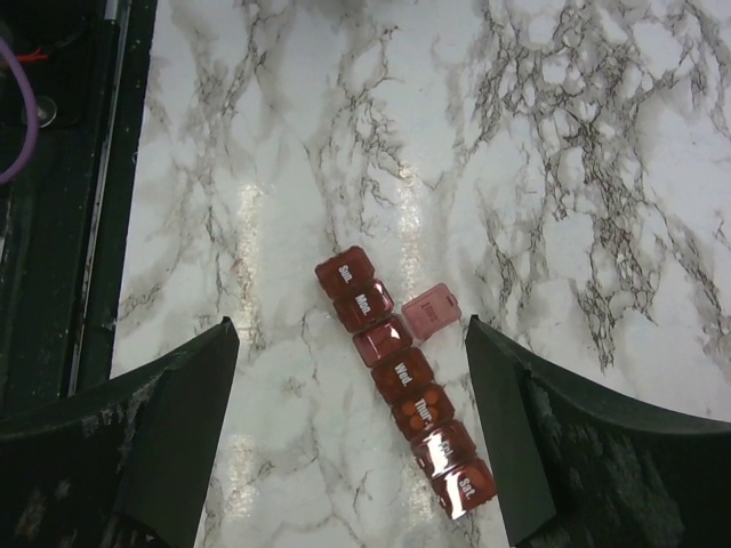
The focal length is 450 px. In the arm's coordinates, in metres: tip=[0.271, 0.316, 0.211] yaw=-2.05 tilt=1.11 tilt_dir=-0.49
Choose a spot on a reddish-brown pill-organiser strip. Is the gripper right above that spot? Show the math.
Reddish-brown pill-organiser strip: pixel (423, 410)
Where the gripper would land: (357, 362)
Gap right in the image ≈ 0.045 m
Gap up in the image ≈ -0.034 m
Image right, in the arm's axes = (cos(yaw), sin(yaw)) = (cos(-2.05), sin(-2.05)) = (-0.461, -0.887)
Image up, in the arm's axes = (-sin(yaw), cos(yaw)) = (0.887, -0.461)
Move = gap right * image right + gap up * image up = 0.045 * (-0.461, -0.887) + (-0.034) * (0.887, -0.461) = (-0.051, -0.024) m
Goal = tip + move = (0.271, 0.316) + (-0.051, -0.024) = (0.220, 0.292) m
Distance to move = sqrt((-0.051)^2 + (-0.024)^2) = 0.056 m
Lined up (within 0.02 m)? 0.056 >= 0.02, so no
